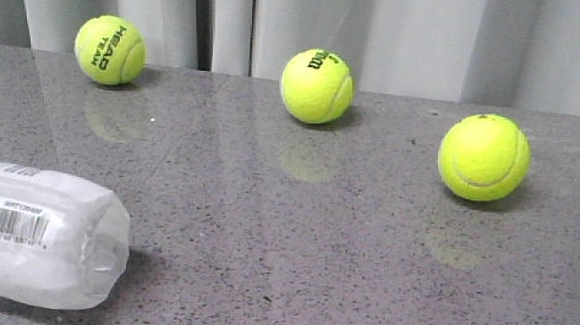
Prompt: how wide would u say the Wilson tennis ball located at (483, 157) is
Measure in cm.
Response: ~6.6 cm.

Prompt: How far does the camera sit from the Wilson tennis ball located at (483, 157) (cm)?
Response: ~44.3 cm.

